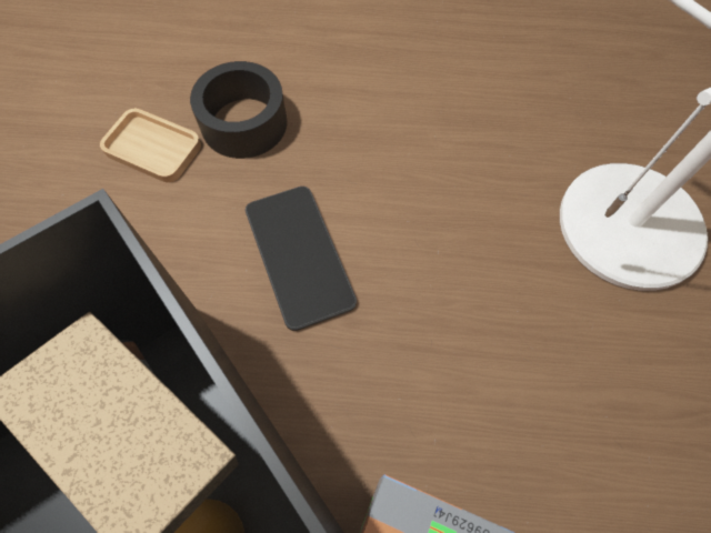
How far does the tray at 151,144 sit from the phone at 300,258? Report lengths in cm. Return JSON.
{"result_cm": 23.5}
How far off is the phone at 300,258 from whoever took this picture? Report lengths in cm. Return JSON.
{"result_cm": 54.7}
At what distance from the camera does the tray at 151,144 appear? Report lengths in cm. Return JSON.
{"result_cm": 61.3}
Pixel 136,120 or pixel 241,501: which one is farther away from the camera? Return JSON.
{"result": "pixel 136,120"}
Pixel 194,334 and pixel 0,231: which one is nearer to the camera? Return JSON.
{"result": "pixel 194,334"}
What is the distance between the camera and pixel 703,392? Report lengths in cm. Return JSON.
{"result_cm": 50.0}
Please compute the straight-line distance between pixel 310,403 and pixel 159,325. Report lengths in cm. Return JSON.
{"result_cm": 16.2}
